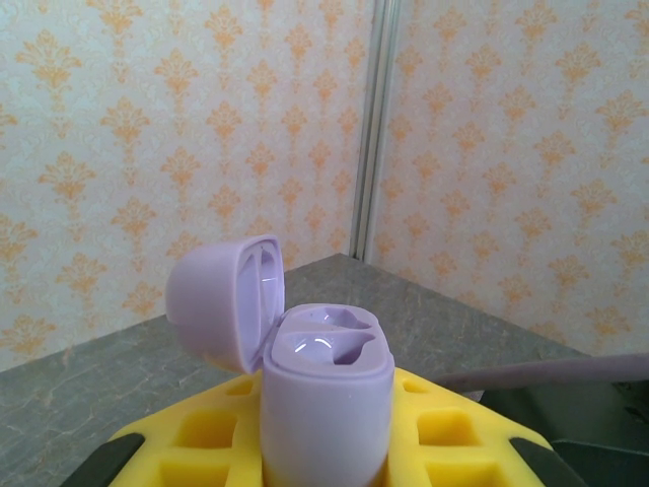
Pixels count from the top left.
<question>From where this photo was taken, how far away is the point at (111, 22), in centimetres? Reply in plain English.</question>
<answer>Along the camera's viewing axis, the point at (111, 22) is 44.8 centimetres out.</answer>
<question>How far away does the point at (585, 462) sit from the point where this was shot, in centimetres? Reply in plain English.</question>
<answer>From the lens, the point at (585, 462) is about 12.2 centimetres away.</answer>
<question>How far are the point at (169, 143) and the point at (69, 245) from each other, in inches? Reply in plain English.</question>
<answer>distance from the point at (169, 143) to the point at (69, 245) is roughly 7.1 inches</answer>
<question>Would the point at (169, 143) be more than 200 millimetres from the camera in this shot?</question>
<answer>Yes</answer>
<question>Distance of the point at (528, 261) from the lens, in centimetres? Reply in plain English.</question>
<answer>The point at (528, 261) has a depth from the camera of 68.3 centimetres.</answer>
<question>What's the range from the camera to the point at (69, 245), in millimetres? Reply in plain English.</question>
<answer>The point at (69, 245) lies at roughly 484 millimetres from the camera.</answer>
